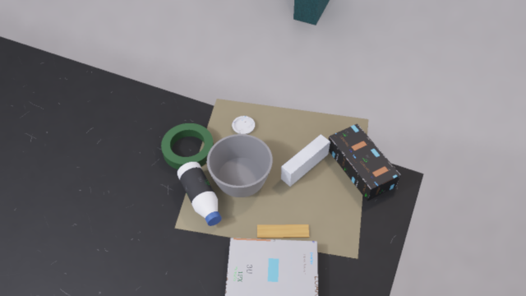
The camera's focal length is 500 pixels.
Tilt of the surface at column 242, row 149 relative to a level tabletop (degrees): 75
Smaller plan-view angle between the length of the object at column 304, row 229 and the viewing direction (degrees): 90
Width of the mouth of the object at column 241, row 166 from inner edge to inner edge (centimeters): 12.6
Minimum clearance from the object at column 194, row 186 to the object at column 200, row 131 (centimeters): 1.2
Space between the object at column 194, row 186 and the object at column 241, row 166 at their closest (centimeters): 1.1
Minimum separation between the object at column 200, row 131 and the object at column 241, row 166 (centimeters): 2.3
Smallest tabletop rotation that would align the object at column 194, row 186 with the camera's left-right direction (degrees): 63
